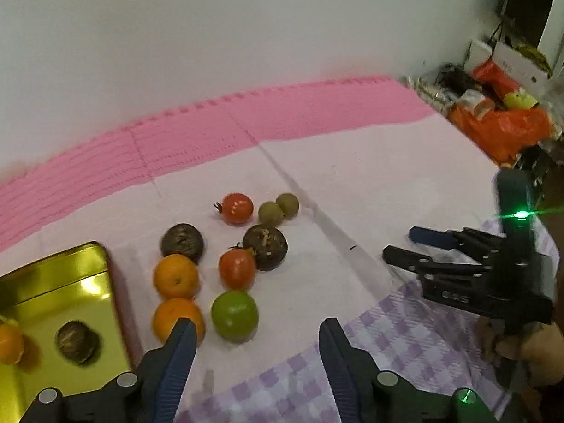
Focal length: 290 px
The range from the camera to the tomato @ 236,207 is 10.6 in.
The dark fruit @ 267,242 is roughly 1.3 in across.
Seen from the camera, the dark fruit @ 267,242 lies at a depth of 9.7 in.
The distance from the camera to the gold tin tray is 8.9 in.
